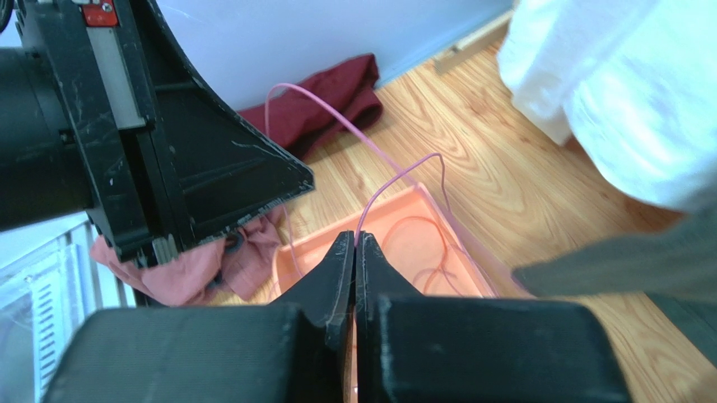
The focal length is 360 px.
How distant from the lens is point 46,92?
0.106m

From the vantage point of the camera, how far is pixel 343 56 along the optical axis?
483mm

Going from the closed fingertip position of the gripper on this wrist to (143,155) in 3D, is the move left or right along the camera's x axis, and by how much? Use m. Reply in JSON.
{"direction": "left", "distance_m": 0.071}

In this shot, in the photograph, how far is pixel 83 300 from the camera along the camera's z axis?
43.2 centimetres

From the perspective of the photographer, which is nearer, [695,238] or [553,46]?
[695,238]

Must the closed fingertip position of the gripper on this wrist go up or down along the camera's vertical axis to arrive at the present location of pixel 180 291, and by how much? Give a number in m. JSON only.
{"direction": "down", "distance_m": 0.077}

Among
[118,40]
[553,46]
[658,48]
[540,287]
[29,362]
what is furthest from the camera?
[29,362]

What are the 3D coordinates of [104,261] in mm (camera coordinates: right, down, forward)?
(-299, 74, 429)

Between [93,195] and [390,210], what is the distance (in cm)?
29.3

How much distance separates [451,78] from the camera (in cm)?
46.4

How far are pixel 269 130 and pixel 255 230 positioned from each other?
0.380 feet

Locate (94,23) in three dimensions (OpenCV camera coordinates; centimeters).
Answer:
(-7.5, -5.1, 10.4)

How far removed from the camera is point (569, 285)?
0.261m

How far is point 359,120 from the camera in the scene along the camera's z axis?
43.9 cm

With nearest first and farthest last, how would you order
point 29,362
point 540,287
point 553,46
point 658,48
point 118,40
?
point 118,40 < point 658,48 < point 553,46 < point 540,287 < point 29,362

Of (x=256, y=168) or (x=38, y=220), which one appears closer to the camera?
(x=38, y=220)

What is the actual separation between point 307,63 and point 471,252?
1.013ft

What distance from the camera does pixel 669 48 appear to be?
131mm

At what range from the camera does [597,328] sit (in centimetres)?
3.3

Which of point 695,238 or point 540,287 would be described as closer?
point 695,238

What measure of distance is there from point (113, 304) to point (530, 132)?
1.710 ft

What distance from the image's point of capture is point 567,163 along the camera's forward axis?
376mm

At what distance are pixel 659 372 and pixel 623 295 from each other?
61mm

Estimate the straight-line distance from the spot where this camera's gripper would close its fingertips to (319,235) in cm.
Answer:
22.8

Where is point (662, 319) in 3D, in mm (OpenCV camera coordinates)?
(256, 99, 296)

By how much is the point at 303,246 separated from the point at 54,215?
269 millimetres

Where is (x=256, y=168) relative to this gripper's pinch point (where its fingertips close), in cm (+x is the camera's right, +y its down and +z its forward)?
(-4.6, -3.2, 2.3)
